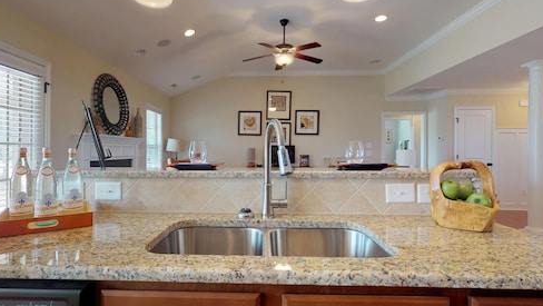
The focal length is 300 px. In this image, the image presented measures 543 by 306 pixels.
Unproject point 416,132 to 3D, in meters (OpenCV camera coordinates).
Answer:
(3.55, -0.50, 7.67)

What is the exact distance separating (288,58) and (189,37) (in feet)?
4.64

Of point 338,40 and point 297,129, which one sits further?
point 297,129

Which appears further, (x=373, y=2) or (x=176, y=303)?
(x=373, y=2)

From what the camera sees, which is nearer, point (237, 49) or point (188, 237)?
point (188, 237)

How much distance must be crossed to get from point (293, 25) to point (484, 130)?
13.5ft

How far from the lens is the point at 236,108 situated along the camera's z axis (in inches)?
243

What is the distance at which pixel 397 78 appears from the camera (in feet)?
18.0

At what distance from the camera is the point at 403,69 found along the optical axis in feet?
17.3

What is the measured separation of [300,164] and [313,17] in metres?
3.04

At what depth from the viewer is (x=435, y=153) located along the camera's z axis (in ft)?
19.3

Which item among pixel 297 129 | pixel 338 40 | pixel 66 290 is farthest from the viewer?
pixel 297 129

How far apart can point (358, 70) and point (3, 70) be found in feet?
18.0

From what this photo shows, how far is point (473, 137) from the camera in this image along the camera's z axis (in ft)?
18.5

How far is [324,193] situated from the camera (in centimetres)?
131

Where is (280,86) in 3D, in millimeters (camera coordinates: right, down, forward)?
(172, -1377, 6182)

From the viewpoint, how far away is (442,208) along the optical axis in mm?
1114

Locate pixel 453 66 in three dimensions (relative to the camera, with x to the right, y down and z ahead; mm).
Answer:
(2197, -1060, 3807)

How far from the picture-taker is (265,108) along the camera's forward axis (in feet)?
20.3

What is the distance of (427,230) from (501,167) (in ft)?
19.2

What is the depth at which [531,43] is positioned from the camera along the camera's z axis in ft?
9.99

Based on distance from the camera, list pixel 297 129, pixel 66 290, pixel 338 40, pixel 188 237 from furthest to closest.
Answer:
1. pixel 297 129
2. pixel 338 40
3. pixel 188 237
4. pixel 66 290

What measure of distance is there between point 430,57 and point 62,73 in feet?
15.1
